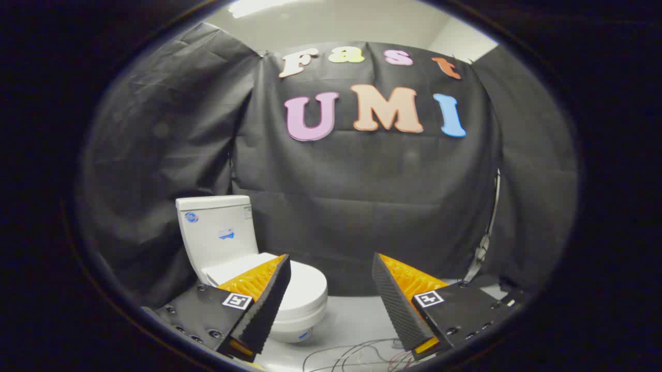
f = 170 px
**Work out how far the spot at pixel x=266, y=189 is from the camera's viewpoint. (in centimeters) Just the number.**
83.4

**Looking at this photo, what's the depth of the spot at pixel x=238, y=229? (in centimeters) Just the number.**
64.0

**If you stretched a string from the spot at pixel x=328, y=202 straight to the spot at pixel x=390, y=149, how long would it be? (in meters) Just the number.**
0.401

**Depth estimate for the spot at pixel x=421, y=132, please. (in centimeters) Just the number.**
66.4

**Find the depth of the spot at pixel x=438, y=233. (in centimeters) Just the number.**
74.2

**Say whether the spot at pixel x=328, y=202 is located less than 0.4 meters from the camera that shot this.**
No.

